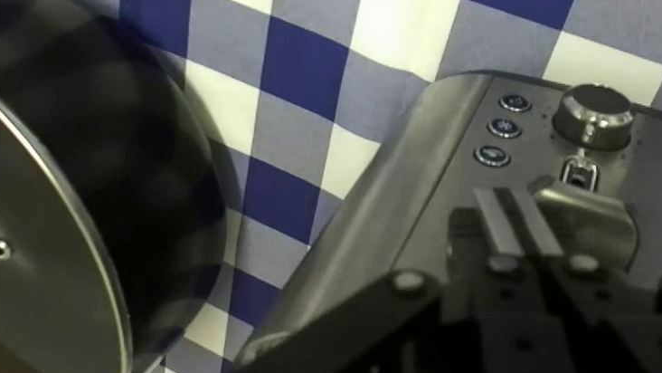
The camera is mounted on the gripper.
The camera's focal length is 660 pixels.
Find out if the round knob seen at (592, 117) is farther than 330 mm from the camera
no
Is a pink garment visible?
no
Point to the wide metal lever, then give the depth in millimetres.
(599, 226), 178 mm
